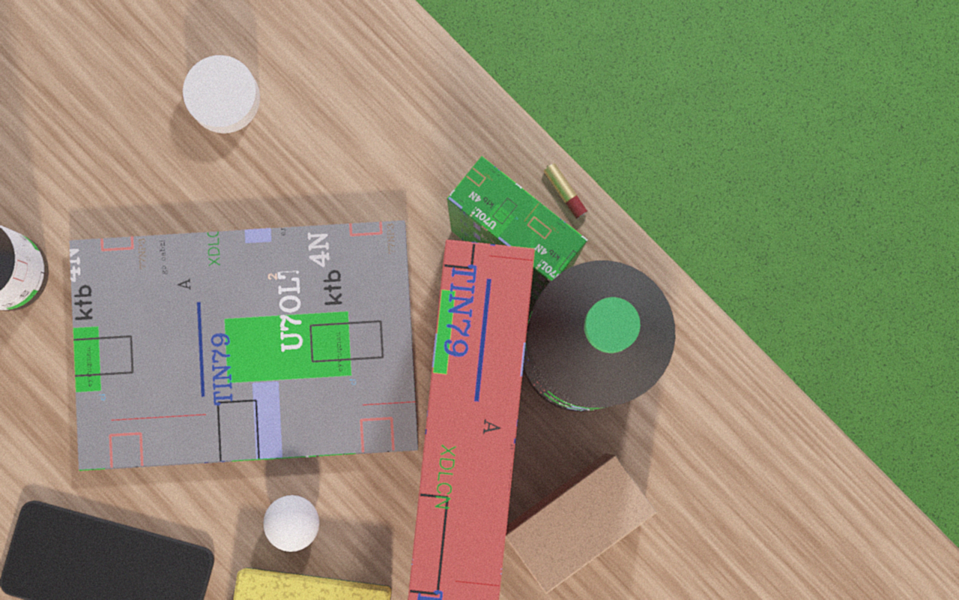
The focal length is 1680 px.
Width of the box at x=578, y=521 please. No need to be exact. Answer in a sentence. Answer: I'd put it at 54 millimeters.
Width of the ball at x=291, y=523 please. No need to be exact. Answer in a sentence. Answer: I'd put it at 39 millimeters.
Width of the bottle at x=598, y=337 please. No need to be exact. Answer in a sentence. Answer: I'd put it at 88 millimeters.
